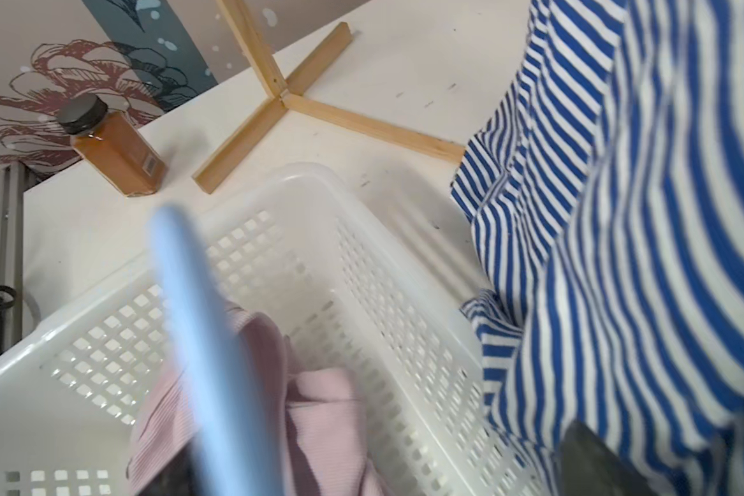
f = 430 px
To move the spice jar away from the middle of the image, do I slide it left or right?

left

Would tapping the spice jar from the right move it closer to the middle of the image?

no

